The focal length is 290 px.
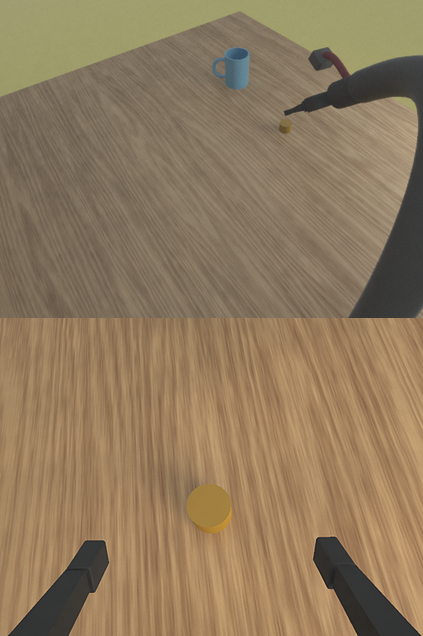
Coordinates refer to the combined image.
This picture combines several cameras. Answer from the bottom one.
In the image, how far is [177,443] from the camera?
9.38 inches

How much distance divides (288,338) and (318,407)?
0.08 m

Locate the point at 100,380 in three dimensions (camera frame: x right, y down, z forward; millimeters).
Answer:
(-102, -89, 268)

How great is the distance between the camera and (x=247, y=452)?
0.23 m

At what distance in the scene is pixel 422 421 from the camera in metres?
0.23

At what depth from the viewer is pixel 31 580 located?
0.21 m

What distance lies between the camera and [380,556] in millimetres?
195

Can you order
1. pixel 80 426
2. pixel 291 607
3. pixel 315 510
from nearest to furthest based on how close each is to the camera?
pixel 291 607 < pixel 315 510 < pixel 80 426

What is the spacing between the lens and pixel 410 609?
0.598 ft

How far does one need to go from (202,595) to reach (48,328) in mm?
298

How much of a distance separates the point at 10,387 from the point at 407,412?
1.146ft

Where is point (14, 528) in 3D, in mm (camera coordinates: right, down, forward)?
(-152, 39, 224)

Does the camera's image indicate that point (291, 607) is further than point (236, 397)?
No

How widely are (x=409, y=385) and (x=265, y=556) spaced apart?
0.18 metres

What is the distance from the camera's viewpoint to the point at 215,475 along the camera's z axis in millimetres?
225

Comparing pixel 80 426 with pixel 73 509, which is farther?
pixel 80 426

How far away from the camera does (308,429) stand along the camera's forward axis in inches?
9.15
